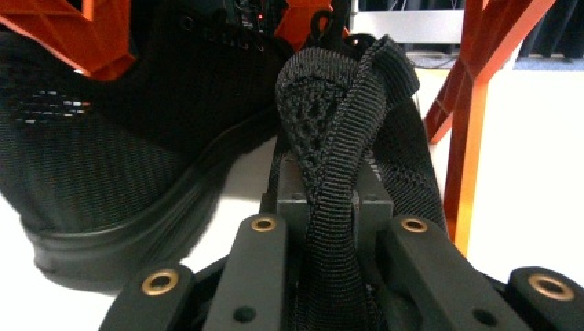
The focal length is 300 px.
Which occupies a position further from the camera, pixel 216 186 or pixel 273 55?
pixel 273 55

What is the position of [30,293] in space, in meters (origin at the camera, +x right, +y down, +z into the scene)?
(-0.149, 0.073, 0.170)

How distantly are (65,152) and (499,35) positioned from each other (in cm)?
18.6

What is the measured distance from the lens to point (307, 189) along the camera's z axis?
8.8cm

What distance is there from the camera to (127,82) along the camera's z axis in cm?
14.7

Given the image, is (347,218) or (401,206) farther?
(401,206)

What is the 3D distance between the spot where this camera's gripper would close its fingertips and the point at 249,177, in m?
0.12

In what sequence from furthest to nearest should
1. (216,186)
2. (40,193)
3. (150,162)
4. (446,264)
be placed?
(216,186) → (150,162) → (40,193) → (446,264)

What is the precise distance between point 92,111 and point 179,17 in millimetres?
76

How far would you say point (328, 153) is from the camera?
3.37 inches

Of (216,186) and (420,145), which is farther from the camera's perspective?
(216,186)

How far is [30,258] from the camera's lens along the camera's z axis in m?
0.19

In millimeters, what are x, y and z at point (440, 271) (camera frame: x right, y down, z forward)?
(29, 21, 58)

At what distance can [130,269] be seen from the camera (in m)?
0.14

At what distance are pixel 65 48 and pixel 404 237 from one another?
214mm

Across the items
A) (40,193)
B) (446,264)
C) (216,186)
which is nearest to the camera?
(446,264)

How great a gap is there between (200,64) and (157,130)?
2.05 inches

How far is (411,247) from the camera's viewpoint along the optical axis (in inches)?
2.61

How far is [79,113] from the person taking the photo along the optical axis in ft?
0.41

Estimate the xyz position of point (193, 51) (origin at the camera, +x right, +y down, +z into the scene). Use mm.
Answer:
(-59, -68, 179)

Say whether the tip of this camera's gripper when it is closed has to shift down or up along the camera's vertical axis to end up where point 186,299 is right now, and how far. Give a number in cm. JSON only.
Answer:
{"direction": "down", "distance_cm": 1.8}

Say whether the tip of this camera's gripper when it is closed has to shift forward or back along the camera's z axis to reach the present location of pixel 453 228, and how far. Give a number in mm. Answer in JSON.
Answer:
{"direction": "forward", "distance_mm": 38}

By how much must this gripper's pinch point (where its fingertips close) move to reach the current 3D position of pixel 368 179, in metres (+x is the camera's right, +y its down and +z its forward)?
(0.015, -0.002, -0.021)

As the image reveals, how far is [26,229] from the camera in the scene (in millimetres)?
133

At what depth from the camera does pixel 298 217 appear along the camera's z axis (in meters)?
0.08

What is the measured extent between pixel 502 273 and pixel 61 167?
0.714 ft

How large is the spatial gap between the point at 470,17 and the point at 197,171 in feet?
0.57
